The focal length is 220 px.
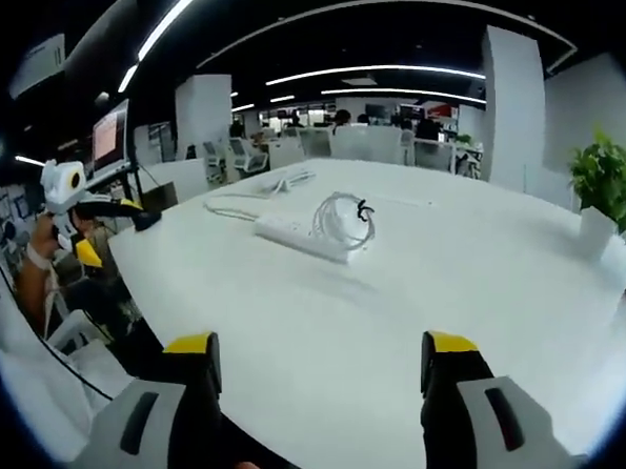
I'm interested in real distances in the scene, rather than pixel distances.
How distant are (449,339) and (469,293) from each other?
0.210m

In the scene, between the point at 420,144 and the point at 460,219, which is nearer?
the point at 460,219

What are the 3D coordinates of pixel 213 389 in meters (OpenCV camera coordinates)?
(-0.044, 0.066, 0.071)

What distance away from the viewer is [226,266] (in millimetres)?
331

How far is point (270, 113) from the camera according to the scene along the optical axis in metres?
4.973

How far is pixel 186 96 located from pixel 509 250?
5528 millimetres

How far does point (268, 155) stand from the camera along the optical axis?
318.4cm

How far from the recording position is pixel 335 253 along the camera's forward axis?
1.084ft

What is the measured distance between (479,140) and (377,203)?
532.9cm

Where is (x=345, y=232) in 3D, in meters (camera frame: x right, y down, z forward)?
(0.043, -0.002, 0.292)

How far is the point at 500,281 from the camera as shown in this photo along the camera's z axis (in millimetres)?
245

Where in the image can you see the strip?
(298, 237)

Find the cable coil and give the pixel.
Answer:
[342, 219]

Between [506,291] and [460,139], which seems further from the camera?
[460,139]

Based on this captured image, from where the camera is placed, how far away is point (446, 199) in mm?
566

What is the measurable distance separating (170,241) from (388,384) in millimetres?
478

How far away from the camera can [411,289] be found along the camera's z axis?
0.260 meters

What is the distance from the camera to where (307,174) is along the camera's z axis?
765 millimetres

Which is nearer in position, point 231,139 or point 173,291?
point 173,291
